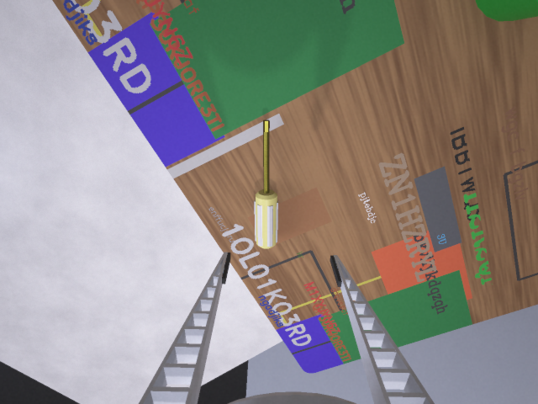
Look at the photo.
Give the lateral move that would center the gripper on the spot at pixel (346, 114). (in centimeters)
6 centimeters right
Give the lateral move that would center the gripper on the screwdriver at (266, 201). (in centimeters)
1 centimeter left
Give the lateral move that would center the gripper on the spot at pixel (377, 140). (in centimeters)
10 centimeters right
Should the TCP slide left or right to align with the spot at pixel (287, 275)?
right
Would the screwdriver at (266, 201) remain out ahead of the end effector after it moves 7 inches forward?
no
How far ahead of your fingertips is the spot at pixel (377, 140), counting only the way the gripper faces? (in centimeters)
about 11 centimeters
